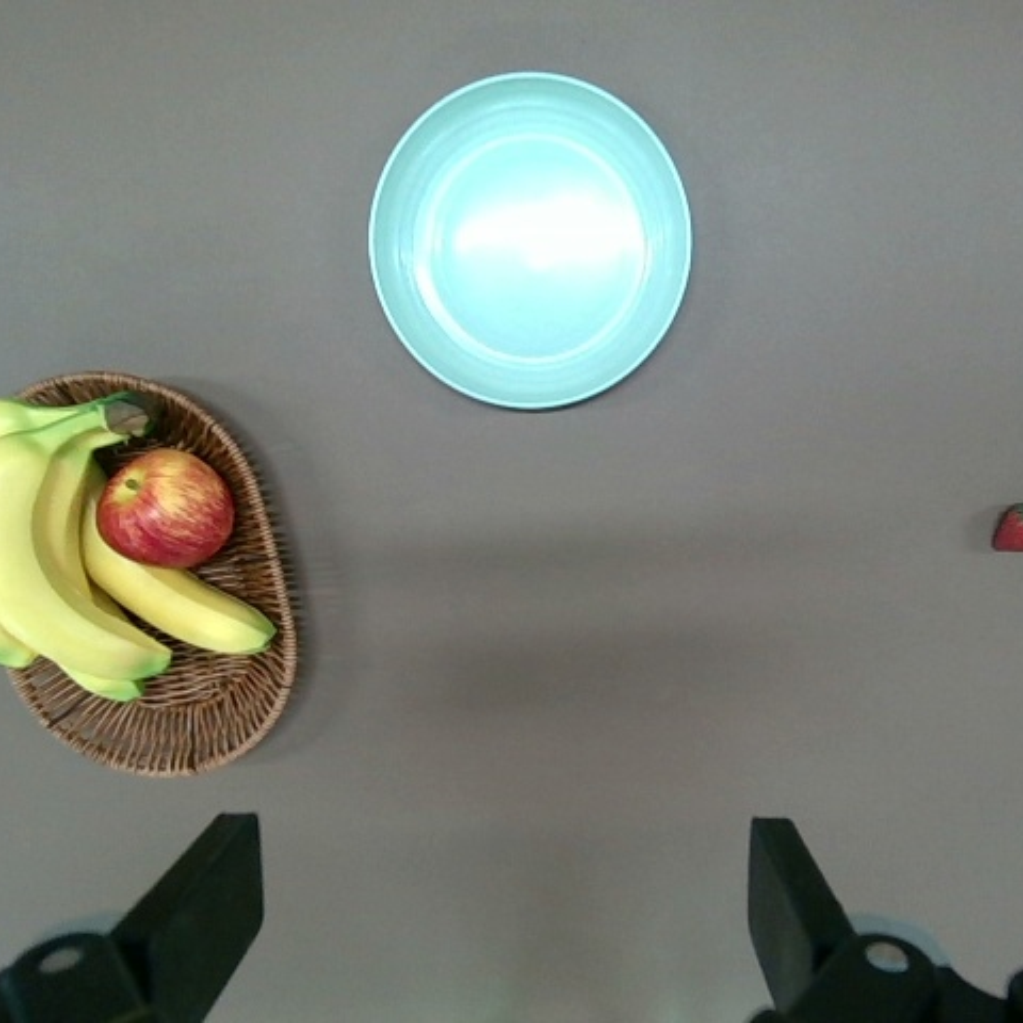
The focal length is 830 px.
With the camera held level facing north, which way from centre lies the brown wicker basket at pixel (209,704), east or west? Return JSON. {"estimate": "west"}
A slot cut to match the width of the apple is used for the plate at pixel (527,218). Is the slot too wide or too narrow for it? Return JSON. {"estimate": "too narrow"}
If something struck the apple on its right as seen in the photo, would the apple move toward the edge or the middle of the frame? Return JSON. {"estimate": "the edge"}
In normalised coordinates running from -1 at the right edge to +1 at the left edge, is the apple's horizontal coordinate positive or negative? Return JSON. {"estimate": "positive"}
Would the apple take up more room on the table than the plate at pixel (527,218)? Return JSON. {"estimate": "no"}
